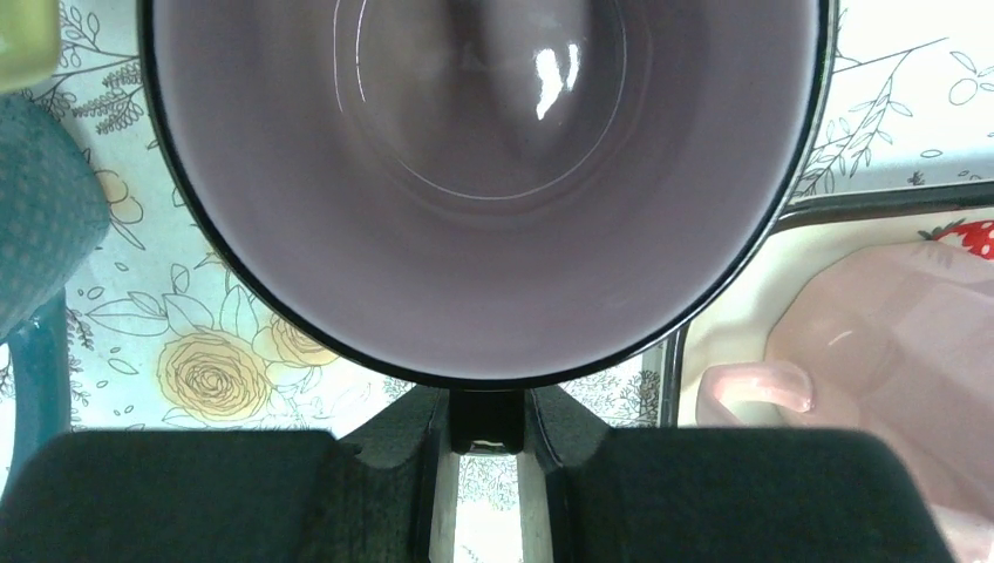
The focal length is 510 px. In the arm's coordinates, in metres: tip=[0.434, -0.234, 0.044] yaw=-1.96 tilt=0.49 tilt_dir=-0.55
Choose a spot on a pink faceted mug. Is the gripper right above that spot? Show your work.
Pink faceted mug: pixel (878, 363)
Going straight down, the gripper lands at: (492, 350)
Offset right in the picture ≈ 0.108 m
Offset up in the picture ≈ 0.000 m
Picture right, in the arm's axes = (cos(yaw), sin(yaw)) = (cos(-1.96), sin(-1.96)) = (-0.379, -0.925)
Picture up, in the arm's axes = (-sin(yaw), cos(yaw)) = (0.925, -0.379)
Move = offset right · picture right + offset up · picture up = 0.108 · (-0.379, -0.925) + 0.000 · (0.925, -0.379) = (-0.041, -0.100) m
Goal = tip + move = (0.434, -0.234) + (-0.041, -0.100) = (0.393, -0.334) m
Length of the move = √((-0.041)² + (-0.100)²) = 0.108 m
Lined up (within 0.02 m)? 0.108 ≥ 0.02, so no
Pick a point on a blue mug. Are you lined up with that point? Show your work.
Blue mug: pixel (53, 202)
Going straight down, the gripper lands at: (492, 350)
Offset right in the picture ≈ -0.114 m
Offset up in the picture ≈ 0.045 m
Picture right, in the arm's axes = (cos(yaw), sin(yaw)) = (cos(-1.96), sin(-1.96)) = (-0.379, -0.925)
Picture up, in the arm's axes = (-sin(yaw), cos(yaw)) = (0.925, -0.379)
Move = offset right · picture right + offset up · picture up = -0.114 · (-0.379, -0.925) + 0.045 · (0.925, -0.379) = (0.085, 0.088) m
Goal = tip + move = (0.434, -0.234) + (0.085, 0.088) = (0.519, -0.146) m
Length of the move = √(0.085² + 0.088²) = 0.122 m
Lined up (within 0.02 m)? 0.122 ≥ 0.02, so no
